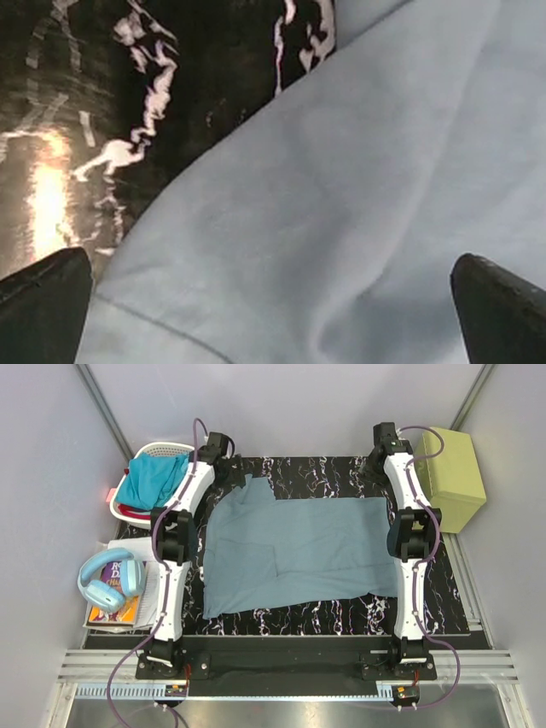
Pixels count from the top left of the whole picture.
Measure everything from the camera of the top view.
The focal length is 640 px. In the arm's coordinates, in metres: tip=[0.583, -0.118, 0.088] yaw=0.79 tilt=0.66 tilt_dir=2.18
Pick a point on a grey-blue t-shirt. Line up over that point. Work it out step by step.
Grey-blue t-shirt: pixel (409, 276)
Spot straight below the gripper: (247, 198)
Error right in the picture ~ 0.058 m
Error up in the picture ~ -0.030 m
Picture right, in the arm's axes = (cos(yaw), sin(yaw)) = (cos(0.79), sin(0.79)) = (0.704, 0.710)
Picture up, in the arm's axes = (-sin(yaw), cos(yaw)) = (-0.710, 0.704)
Move = error right * picture right + error up * picture up = 0.058 * (0.704, 0.710) + (-0.030) * (-0.710, 0.704) = (0.062, 0.020) m
New position = tip + move = (0.583, -0.118) + (0.062, 0.020) = (0.645, -0.098) m
Distance to move = sqrt(0.062**2 + 0.020**2) = 0.065 m
Lined up before moving (within 0.02 m)? 0.065 >= 0.02, so no
